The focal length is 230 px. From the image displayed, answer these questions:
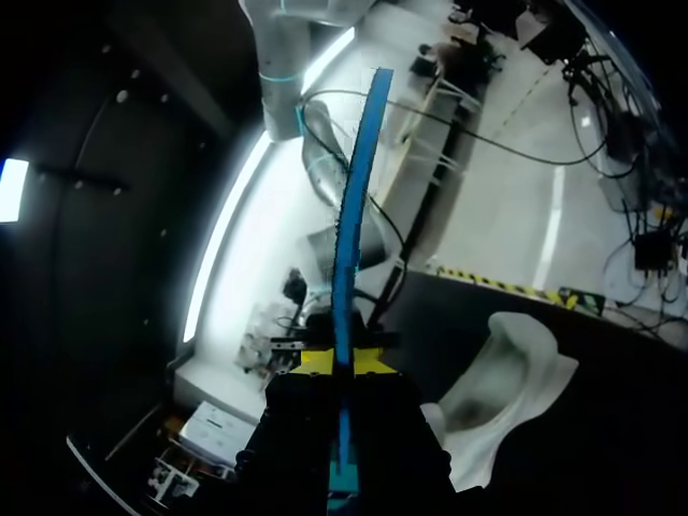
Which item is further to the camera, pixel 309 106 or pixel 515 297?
pixel 309 106

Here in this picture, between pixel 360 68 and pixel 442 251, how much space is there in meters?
3.365

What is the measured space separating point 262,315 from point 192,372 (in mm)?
1639

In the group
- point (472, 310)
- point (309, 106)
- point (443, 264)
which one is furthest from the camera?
point (443, 264)

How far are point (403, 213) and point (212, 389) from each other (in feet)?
12.701

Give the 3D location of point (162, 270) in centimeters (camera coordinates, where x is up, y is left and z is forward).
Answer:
(-9.6, 267.4, 254.7)

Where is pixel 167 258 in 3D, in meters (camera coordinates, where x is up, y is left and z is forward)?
(0.077, 2.585, 2.561)

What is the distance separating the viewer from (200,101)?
1.560 meters

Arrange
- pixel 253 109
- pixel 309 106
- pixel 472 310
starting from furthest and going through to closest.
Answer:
1. pixel 253 109
2. pixel 309 106
3. pixel 472 310

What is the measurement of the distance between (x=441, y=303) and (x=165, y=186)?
3052 millimetres

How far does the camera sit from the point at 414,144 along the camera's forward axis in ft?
8.682

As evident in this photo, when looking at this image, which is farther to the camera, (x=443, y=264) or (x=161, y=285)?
(x=161, y=285)

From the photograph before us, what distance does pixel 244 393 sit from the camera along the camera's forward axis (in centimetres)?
289.1

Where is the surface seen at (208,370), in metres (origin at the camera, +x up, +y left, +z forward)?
(-1.749, 2.250, 2.939)

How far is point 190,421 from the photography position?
6.236ft

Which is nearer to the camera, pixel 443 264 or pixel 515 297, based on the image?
pixel 515 297

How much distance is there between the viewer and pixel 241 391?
2894 mm

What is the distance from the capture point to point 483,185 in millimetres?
1834

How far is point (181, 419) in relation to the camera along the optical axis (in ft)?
7.257

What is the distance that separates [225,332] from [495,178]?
399.8 centimetres

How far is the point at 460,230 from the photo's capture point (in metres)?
2.009

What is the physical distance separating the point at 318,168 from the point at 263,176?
294.0cm

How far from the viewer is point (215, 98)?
1.995 metres
